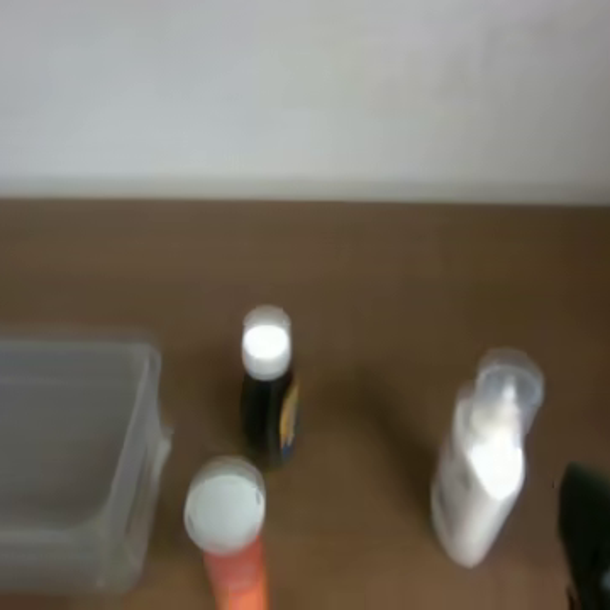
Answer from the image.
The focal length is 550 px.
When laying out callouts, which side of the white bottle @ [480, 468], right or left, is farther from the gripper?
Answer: right
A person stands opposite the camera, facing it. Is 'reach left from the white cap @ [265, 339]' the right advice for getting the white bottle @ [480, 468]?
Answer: yes
